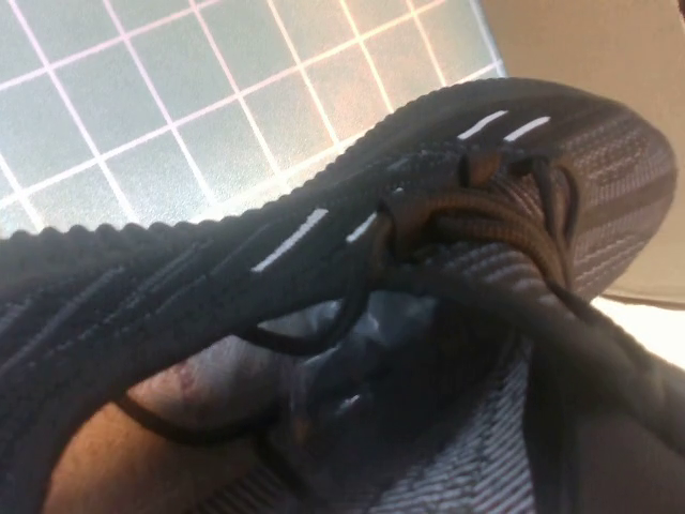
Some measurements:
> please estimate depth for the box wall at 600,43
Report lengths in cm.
32.5 cm
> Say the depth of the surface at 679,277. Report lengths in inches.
14.3 in
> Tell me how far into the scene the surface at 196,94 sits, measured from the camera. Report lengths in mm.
345 mm
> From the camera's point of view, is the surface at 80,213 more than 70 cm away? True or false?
False
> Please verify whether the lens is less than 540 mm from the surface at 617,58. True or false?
True
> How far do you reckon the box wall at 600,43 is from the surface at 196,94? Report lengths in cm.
20.7 cm
